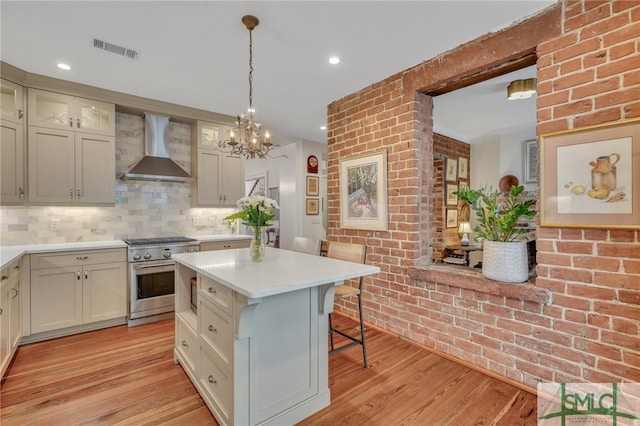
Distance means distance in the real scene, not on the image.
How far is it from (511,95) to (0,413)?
4.74 m

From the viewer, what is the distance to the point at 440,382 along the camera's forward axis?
85.3 inches

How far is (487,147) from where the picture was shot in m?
5.00

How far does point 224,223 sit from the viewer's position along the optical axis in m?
4.53

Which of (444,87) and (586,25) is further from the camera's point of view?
(444,87)

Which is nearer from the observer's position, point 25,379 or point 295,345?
point 295,345

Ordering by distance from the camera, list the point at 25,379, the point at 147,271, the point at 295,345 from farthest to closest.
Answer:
1. the point at 147,271
2. the point at 25,379
3. the point at 295,345

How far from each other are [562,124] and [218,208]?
399 centimetres

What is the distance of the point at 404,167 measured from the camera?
111 inches

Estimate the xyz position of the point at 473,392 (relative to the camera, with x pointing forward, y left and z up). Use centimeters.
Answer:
(204, -106, -123)

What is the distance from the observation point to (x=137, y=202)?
3.83 metres

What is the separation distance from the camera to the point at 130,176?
3482mm

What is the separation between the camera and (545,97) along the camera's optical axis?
1965 millimetres

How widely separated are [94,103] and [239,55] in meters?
1.99

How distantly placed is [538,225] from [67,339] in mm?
4216

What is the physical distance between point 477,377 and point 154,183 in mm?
4122

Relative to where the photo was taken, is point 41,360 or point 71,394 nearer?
point 71,394

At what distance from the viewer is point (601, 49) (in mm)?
1745

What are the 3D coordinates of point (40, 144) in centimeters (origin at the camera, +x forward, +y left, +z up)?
(304, 285, 70)

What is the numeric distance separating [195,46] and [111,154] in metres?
1.86

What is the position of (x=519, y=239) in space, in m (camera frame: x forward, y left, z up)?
(2.35, -1.57, -0.21)

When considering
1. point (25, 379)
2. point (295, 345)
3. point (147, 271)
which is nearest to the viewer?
point (295, 345)

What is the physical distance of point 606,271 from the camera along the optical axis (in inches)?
68.0
